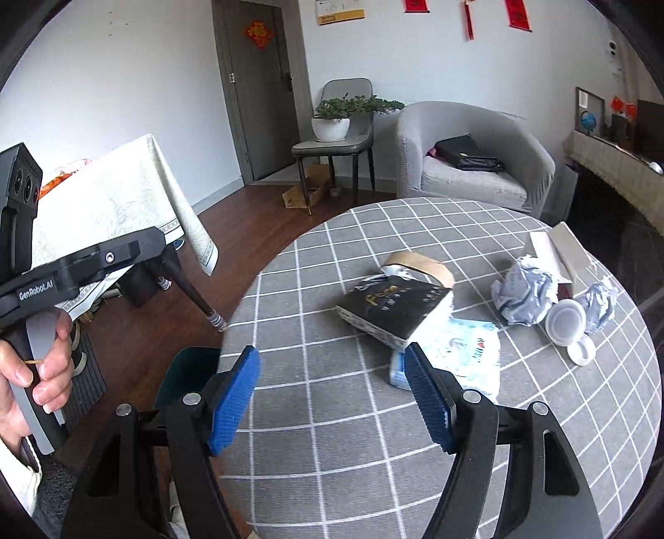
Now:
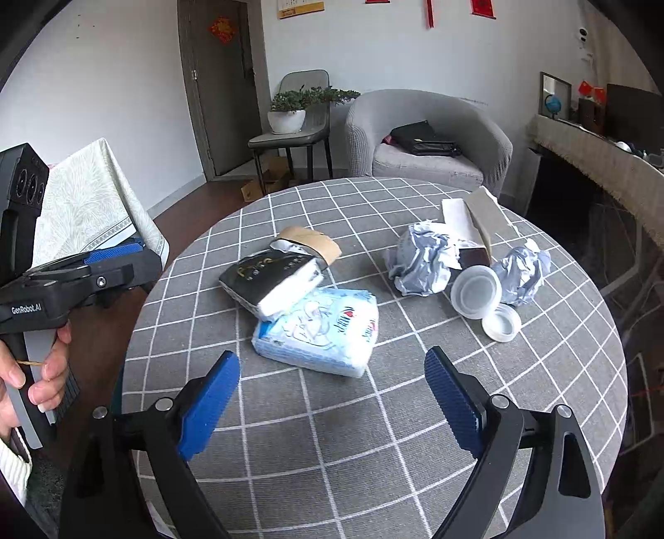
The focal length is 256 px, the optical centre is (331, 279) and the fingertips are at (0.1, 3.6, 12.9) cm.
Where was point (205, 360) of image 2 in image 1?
[328, 393]
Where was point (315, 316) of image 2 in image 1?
[452, 348]
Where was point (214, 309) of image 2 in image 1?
[328, 335]
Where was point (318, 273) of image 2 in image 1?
[450, 305]
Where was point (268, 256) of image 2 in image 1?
[392, 283]
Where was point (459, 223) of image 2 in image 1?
[548, 258]
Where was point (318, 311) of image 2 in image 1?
[454, 343]
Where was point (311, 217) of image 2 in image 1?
[405, 238]
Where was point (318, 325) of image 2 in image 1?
[458, 356]
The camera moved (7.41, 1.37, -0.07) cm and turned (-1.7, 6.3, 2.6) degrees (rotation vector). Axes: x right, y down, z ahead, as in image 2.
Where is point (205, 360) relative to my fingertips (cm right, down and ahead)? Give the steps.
In image 1: (328, 393)
Lens distortion: too large to triangulate
Depth ≈ 15.7 cm
Right of the camera ≈ -8.8 cm
Down from the camera ≈ 5.7 cm
Offset = (right, down, depth) − fingertips = (-8.8, 5.7, 15.7) − (0.1, 3.6, 12.9) = (-8.9, 2.1, 2.8) cm
Between the fingers? no
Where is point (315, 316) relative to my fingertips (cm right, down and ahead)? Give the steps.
In image 1: (452, 348)
Lens distortion: too large to triangulate
Depth ≈ 15.8 cm
Right of the camera = (x − centre x) × depth ÷ focal length = (315 − 331) × 15.8 ÷ 256 = -1.0 cm
Down from the camera = (y − centre y) × depth ÷ focal length = (316 − 279) × 15.8 ÷ 256 = 2.3 cm
Offset = (right, down, depth) − fingertips = (-1.0, 2.3, 15.8) − (0.1, 3.6, 12.9) = (-1.1, -1.3, 2.9) cm
Between the fingers? no
